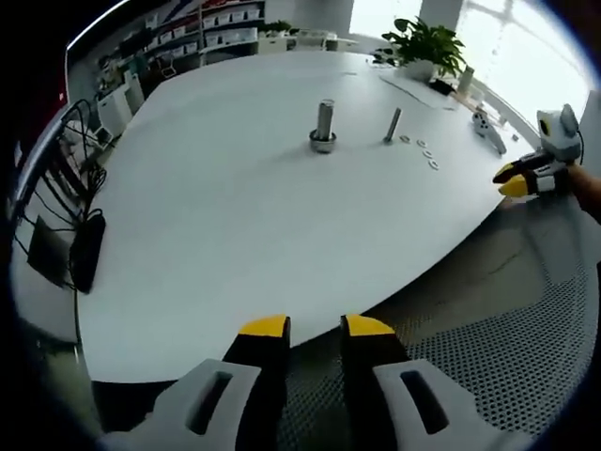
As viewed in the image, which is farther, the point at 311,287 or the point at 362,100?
the point at 362,100

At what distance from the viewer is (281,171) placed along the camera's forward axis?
0.225 meters

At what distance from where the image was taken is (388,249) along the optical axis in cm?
18.0

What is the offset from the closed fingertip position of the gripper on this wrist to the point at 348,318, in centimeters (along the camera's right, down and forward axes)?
(2.2, -0.3, -2.8)

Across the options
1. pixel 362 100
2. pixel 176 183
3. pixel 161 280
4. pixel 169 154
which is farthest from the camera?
pixel 362 100

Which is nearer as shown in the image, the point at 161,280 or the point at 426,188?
the point at 161,280

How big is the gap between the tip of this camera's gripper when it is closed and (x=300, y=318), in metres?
0.031

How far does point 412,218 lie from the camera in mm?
202

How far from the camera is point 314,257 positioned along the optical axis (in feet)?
0.567

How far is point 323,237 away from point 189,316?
0.144 meters

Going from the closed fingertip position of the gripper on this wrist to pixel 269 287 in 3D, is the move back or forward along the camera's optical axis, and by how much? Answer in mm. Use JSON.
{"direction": "forward", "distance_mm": 33}

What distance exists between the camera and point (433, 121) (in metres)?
0.360

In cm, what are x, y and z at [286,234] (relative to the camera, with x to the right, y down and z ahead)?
(-2.3, 0.5, 18.3)

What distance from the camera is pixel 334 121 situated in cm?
29.5

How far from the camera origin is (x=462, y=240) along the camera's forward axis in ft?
0.626

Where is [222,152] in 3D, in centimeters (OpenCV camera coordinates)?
(-12.4, -10.5, 24.2)

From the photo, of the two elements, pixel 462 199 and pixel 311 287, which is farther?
pixel 462 199

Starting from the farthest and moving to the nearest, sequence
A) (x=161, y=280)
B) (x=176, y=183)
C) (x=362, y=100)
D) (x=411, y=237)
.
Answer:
(x=362, y=100) → (x=176, y=183) → (x=411, y=237) → (x=161, y=280)

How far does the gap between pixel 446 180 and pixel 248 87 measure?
1.558 feet

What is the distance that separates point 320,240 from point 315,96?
338mm

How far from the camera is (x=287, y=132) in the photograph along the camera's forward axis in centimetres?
27.0

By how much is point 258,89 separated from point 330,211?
38.4 cm

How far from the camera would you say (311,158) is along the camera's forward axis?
0.786ft

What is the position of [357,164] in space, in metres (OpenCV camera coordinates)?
(0.058, -0.081, 0.239)

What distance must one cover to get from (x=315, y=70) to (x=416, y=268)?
0.631m

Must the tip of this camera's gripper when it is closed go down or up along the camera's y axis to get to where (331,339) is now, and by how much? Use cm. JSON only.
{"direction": "down", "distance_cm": 3.7}

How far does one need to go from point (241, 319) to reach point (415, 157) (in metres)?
0.309
